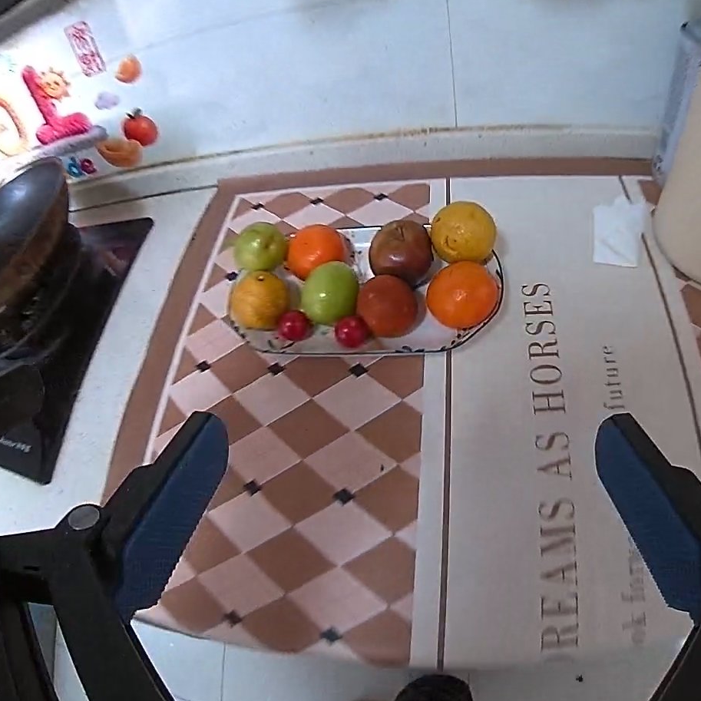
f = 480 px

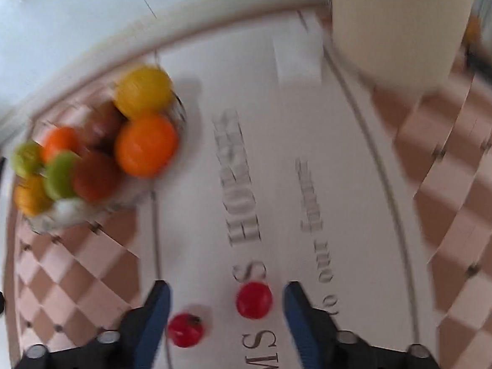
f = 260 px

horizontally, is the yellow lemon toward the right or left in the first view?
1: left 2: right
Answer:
2: right
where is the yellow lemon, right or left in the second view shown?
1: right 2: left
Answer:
2: left
